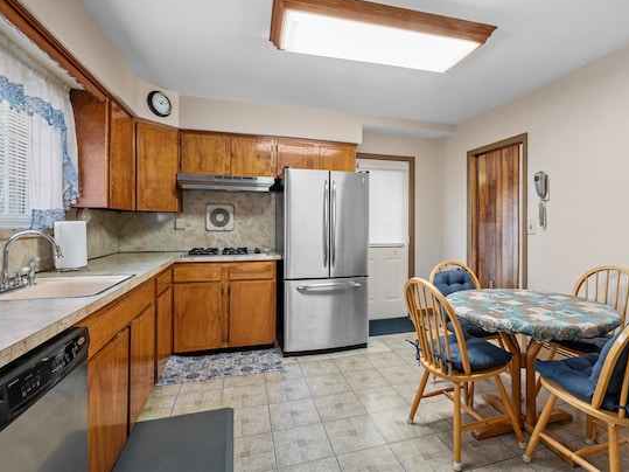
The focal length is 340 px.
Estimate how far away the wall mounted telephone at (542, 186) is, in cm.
304.9
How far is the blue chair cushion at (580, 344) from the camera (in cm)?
210.0
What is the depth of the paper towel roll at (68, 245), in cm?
212.9
